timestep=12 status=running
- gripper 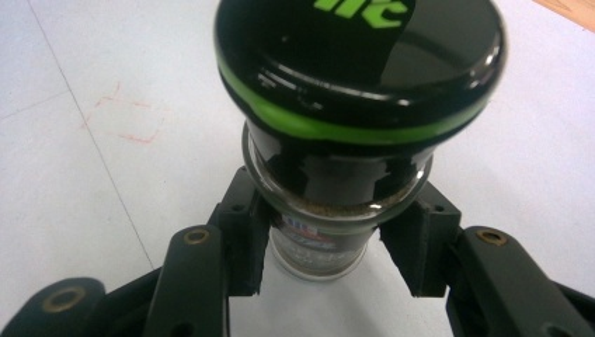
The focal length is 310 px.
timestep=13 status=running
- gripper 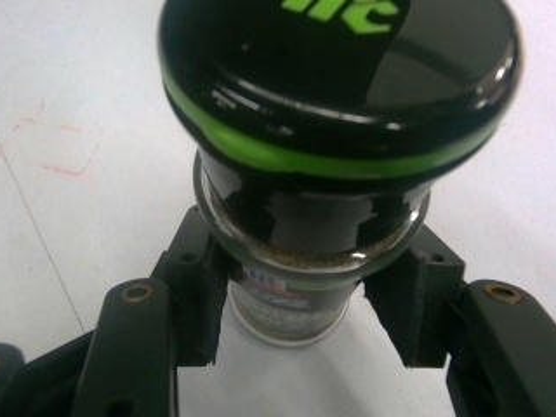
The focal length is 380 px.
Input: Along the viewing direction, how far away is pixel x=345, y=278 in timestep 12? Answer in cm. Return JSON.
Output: {"result_cm": 12.7}
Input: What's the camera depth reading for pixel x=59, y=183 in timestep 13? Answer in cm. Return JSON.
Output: {"result_cm": 15.5}
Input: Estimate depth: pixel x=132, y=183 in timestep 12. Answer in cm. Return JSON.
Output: {"result_cm": 14.9}
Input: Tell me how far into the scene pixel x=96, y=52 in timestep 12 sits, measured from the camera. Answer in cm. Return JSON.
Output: {"result_cm": 19.5}
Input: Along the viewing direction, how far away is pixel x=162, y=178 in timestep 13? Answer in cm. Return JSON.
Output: {"result_cm": 15.8}
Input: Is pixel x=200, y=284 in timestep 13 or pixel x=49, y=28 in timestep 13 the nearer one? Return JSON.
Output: {"result": "pixel x=200, y=284 in timestep 13"}
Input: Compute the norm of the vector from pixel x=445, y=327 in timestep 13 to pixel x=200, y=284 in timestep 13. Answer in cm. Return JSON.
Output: {"result_cm": 4.7}
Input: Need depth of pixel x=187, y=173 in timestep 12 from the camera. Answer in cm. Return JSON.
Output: {"result_cm": 15.2}
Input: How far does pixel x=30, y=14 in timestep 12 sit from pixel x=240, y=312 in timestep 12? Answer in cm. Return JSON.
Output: {"result_cm": 25.1}
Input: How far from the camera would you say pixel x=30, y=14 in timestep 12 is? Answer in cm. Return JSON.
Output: {"result_cm": 21.3}
